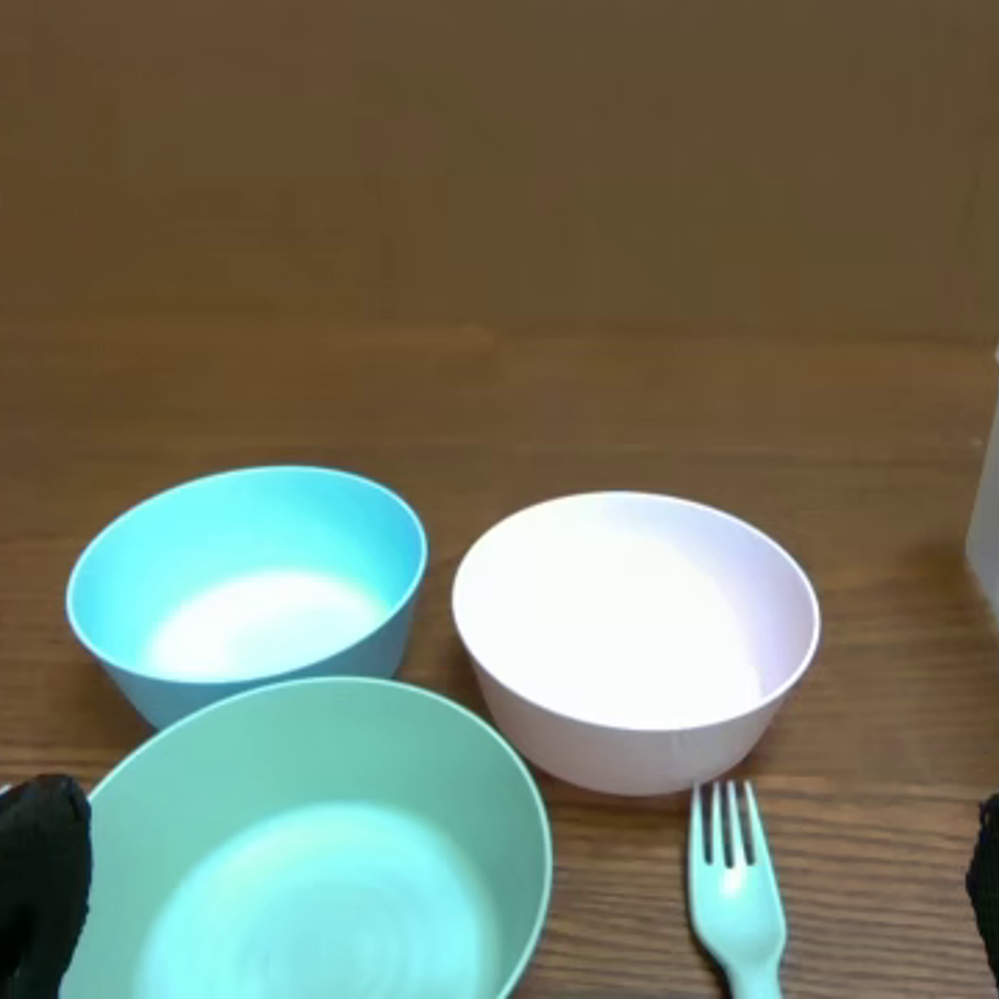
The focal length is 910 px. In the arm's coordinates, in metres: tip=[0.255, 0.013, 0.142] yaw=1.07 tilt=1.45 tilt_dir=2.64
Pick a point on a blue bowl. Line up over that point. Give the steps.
Blue bowl: pixel (242, 586)
Where the gripper would land: below the picture
Gap right in the picture ≈ -0.115 m
Gap up in the picture ≈ 0.221 m
Picture right, in the arm's axes = (cos(yaw), sin(yaw)) = (cos(1.07), sin(1.07)) = (0.480, 0.877)
Picture up, in the arm's axes = (-sin(yaw), cos(yaw)) = (-0.877, 0.480)
Move = gap right * picture right + gap up * picture up = -0.115 * (0.480, 0.877) + 0.221 * (-0.877, 0.480) = (-0.249, 0.005) m
New position = tip + move = (0.255, 0.013) + (-0.249, 0.005) = (0.006, 0.018) m
Length of the move = sqrt((-0.249)^2 + 0.005^2) = 0.249 m
Already lined up (within 0.02 m)? 0.249 >= 0.02, so no
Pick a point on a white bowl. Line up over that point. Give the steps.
White bowl: pixel (636, 609)
Where the gripper would land: below the picture
Gap right in the picture ≈ 0.041 m
Gap up in the picture ≈ 0.205 m
Picture right, in the arm's axes = (cos(yaw), sin(yaw)) = (cos(1.07), sin(1.07)) = (0.480, 0.877)
Picture up, in the arm's axes = (-sin(yaw), cos(yaw)) = (-0.877, 0.480)
Move = gap right * picture right + gap up * picture up = 0.041 * (0.480, 0.877) + 0.205 * (-0.877, 0.480) = (-0.160, 0.134) m
New position = tip + move = (0.255, 0.013) + (-0.160, 0.134) = (0.095, 0.147) m
Length of the move = sqrt((-0.160)^2 + 0.134^2) = 0.209 m
Already lined up (within 0.02 m)? 0.209 >= 0.02, so no
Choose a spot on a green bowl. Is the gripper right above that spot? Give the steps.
Green bowl: pixel (323, 847)
Where the gripper would land: below the picture
Gap right in the picture ≈ -0.059 m
Gap up in the picture ≈ 0.103 m
Picture right, in the arm's axes = (cos(yaw), sin(yaw)) = (cos(1.07), sin(1.07)) = (0.480, 0.877)
Picture up, in the arm's axes = (-sin(yaw), cos(yaw)) = (-0.877, 0.480)
Move = gap right * picture right + gap up * picture up = -0.059 * (0.480, 0.877) + 0.103 * (-0.877, 0.480) = (-0.119, -0.002) m
New position = tip + move = (0.255, 0.013) + (-0.119, -0.002) = (0.136, 0.011) m
Length of the move = sqrt((-0.119)^2 + (-0.002)^2) = 0.119 m
Lined up (within 0.02 m)? 0.119 >= 0.02, so no
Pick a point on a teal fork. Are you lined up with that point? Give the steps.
Teal fork: pixel (736, 897)
Where the gripper would land: below the picture
Gap right in the picture ≈ 0.058 m
Gap up in the picture ≈ 0.086 m
Picture right, in the arm's axes = (cos(yaw), sin(yaw)) = (cos(1.07), sin(1.07)) = (0.480, 0.877)
Picture up, in the arm's axes = (-sin(yaw), cos(yaw)) = (-0.877, 0.480)
Move = gap right * picture right + gap up * picture up = 0.058 * (0.480, 0.877) + 0.086 * (-0.877, 0.480) = (-0.048, 0.092) m
New position = tip + move = (0.255, 0.013) + (-0.048, 0.092) = (0.207, 0.105) m
Length of the move = sqrt((-0.048)^2 + 0.092^2) = 0.104 m
Lined up (within 0.02 m)? 0.104 >= 0.02, so no
